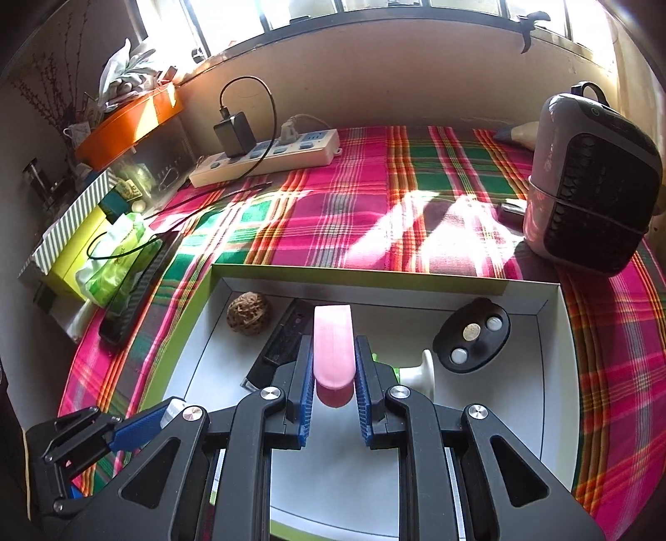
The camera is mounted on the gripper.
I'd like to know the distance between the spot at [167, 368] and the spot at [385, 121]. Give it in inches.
18.3 inches
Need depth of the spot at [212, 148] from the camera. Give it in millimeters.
483 millimeters
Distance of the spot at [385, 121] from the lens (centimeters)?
38.4 centimeters
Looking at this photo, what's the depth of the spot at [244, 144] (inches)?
13.2 inches
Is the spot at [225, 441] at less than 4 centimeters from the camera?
no
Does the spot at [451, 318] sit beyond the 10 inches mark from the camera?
no
